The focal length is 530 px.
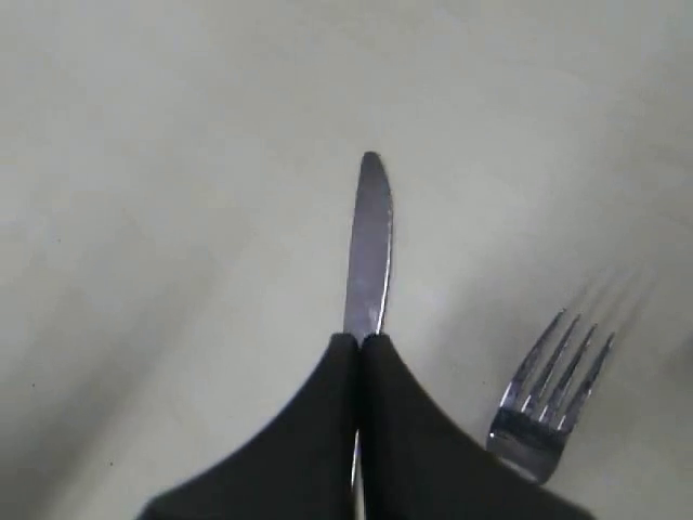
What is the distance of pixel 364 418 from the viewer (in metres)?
0.10

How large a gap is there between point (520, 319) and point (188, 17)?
199 mm

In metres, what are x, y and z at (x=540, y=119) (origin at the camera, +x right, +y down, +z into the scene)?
(0.075, -0.045, 0.205)

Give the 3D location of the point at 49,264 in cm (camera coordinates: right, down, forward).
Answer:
(-14.1, 1.3, 25.7)

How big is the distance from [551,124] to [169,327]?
0.590 feet

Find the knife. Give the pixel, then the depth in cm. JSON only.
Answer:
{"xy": [370, 239], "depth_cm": 21.8}

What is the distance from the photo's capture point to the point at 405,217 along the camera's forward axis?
0.21m

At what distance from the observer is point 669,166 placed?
0.19 meters

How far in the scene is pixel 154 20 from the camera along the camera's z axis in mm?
257

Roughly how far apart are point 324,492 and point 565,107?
183 mm

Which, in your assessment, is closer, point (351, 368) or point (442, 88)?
point (351, 368)

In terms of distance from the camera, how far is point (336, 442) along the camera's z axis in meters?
0.07

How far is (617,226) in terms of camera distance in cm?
19.5

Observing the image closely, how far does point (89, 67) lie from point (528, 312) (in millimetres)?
232

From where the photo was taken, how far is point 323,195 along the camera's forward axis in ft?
0.74

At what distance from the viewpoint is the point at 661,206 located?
19.1cm

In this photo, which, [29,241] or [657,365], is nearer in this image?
[657,365]

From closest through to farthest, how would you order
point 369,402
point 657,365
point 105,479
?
point 369,402, point 657,365, point 105,479

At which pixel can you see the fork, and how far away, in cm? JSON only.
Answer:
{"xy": [552, 395], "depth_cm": 19.6}
